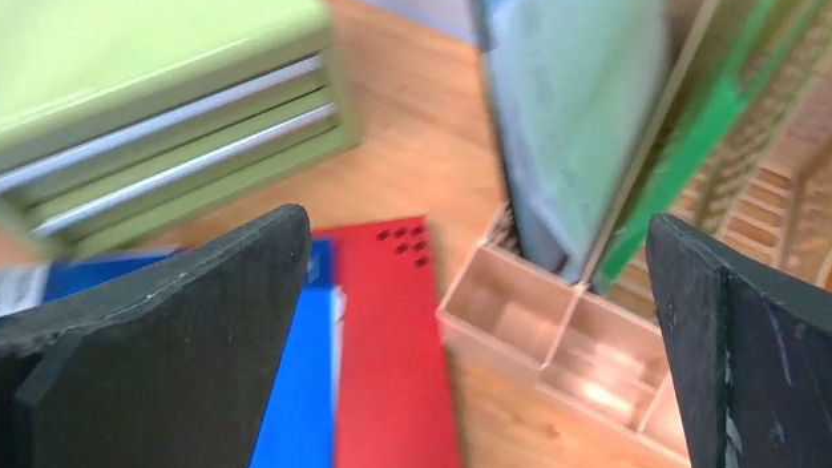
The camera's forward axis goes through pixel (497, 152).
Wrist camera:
Operator: What move, in inches along the camera axes (x right, y down, z forward), would bring the gripper's fingertips exactly to the red folder?
Robot: (-2.7, 7.3, 10.8)
